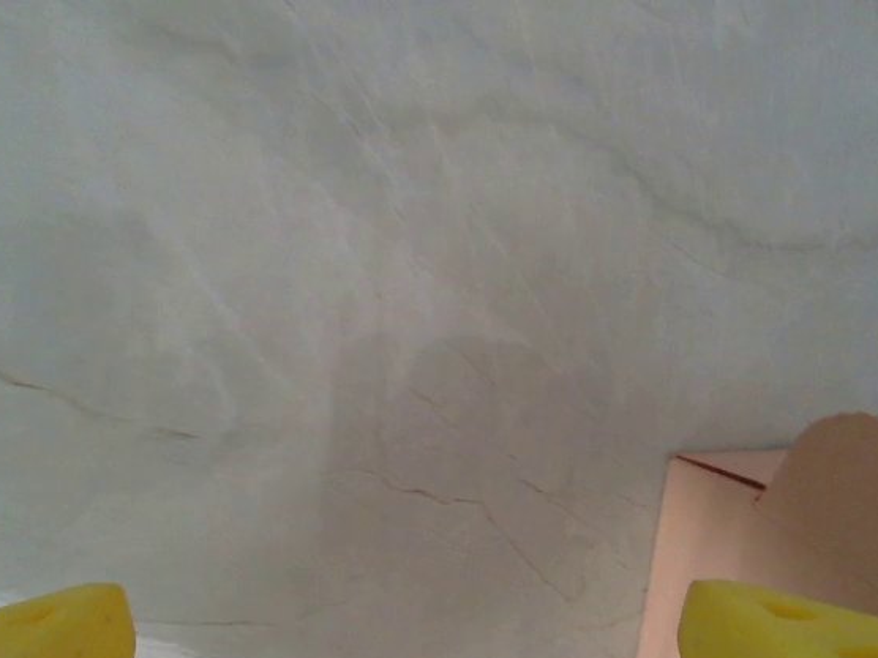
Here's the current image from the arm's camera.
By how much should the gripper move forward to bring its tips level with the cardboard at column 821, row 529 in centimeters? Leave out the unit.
5.8
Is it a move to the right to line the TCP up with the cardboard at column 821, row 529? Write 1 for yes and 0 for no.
1
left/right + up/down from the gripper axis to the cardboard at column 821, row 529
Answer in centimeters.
10.9 to the right / 3.3 down
